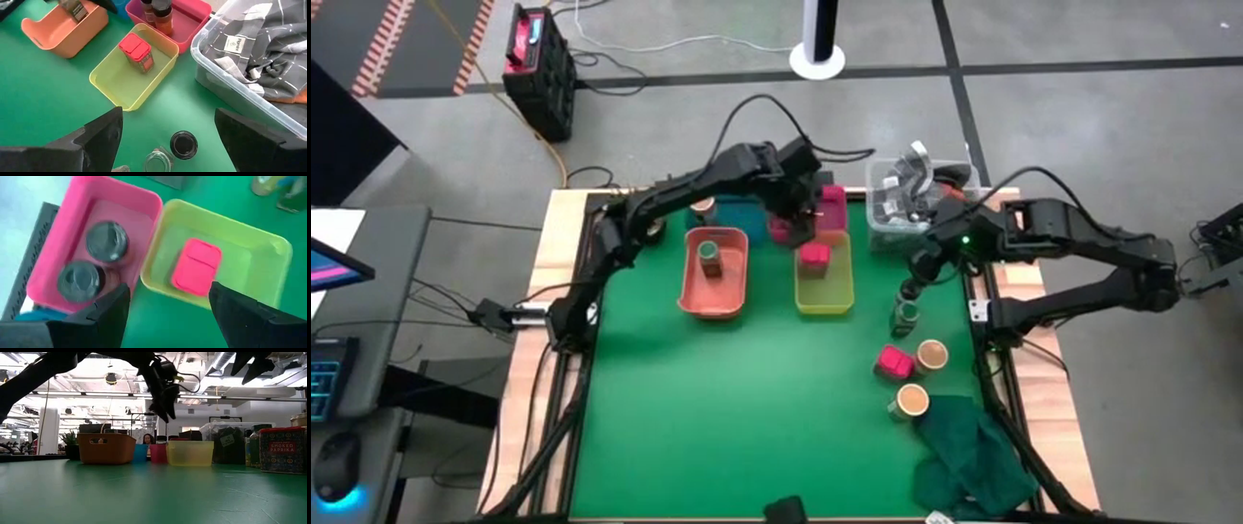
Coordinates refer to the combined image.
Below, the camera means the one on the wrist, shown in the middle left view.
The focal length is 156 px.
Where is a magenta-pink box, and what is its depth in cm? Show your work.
Position in the image: (196, 266)
Opposite edges: (187, 292), (206, 242)
Apparent span = sqrt((206 - 187)^2 + (292 - 242)^2) = 53 px
True span ≈ 6.6 cm
Depth = focal length * true span / apparent span = 156 * 6.6 / 53 = 19.4 cm
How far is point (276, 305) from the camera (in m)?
0.207
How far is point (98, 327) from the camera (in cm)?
6.0
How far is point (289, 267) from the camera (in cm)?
28.1
